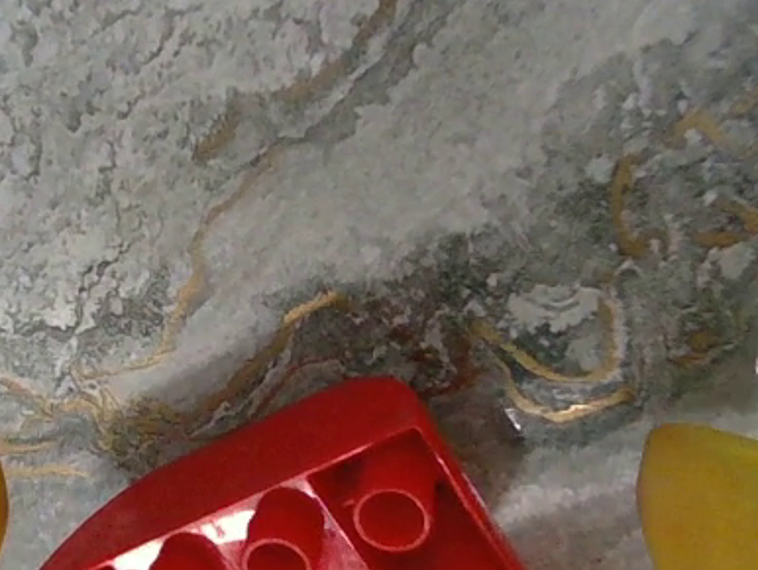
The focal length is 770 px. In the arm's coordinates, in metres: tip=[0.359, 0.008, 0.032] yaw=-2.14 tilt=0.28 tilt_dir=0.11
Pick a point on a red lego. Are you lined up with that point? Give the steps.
Red lego: pixel (326, 525)
Going straight down, the gripper lands at: (323, 468)
Gap right in the image ≈ 0.000 m
Gap up in the image ≈ -0.006 m
Image right, in the arm's axes = (cos(yaw), sin(yaw)) = (cos(-2.14), sin(-2.14)) = (-0.539, -0.842)
Image up, in the arm's axes = (-sin(yaw), cos(yaw)) = (0.842, -0.539)
Move = gap right × image right + gap up × image up = 0.000 × (-0.539, -0.842) + (-0.006) × (0.842, -0.539) = (-0.005, 0.003) m
Goal = tip + move = (0.359, 0.008) + (-0.005, 0.003) = (0.354, 0.011) m
Length of the move = √((-0.005)² + 0.003²) = 0.006 m
Lined up (within 0.02 m)? 0.006 < 0.02, so yes
